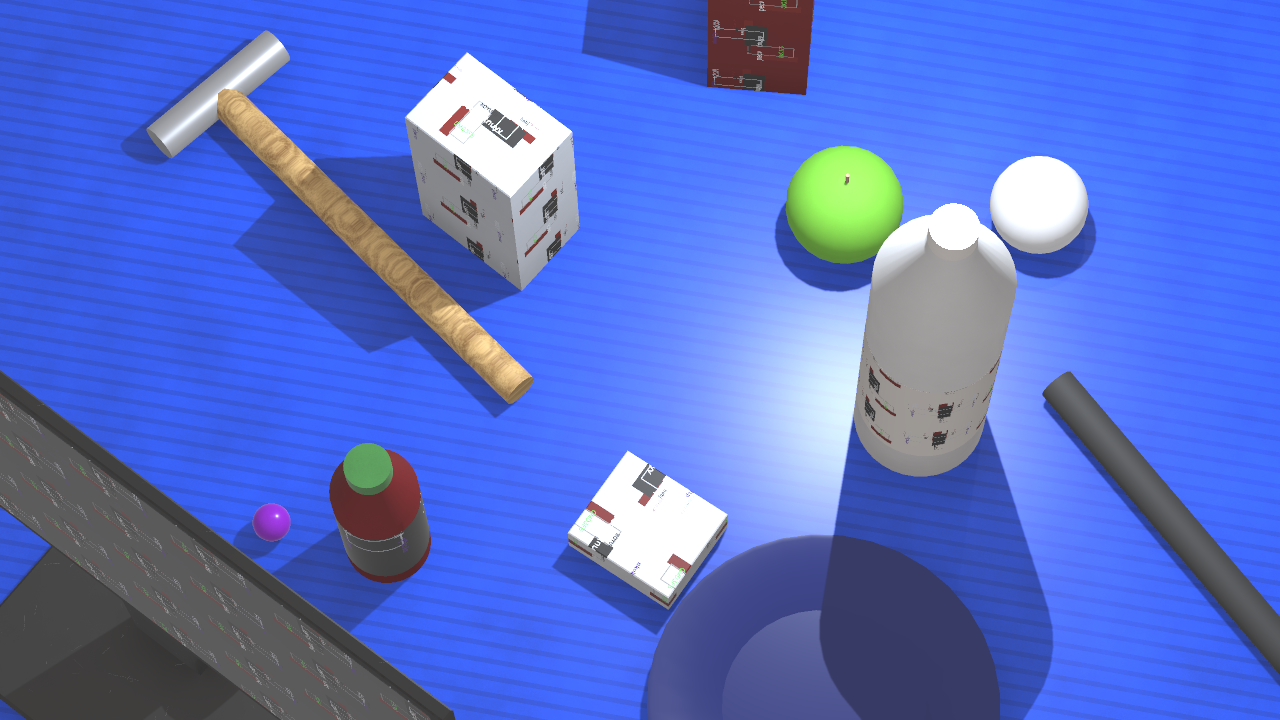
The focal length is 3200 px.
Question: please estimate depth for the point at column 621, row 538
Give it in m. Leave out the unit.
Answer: 2.10

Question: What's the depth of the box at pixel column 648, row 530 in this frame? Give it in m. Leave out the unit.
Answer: 2.10

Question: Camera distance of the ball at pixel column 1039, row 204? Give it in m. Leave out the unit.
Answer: 2.15

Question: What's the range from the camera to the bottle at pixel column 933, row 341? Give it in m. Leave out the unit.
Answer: 1.93

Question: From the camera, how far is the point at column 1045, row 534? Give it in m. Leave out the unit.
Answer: 2.13

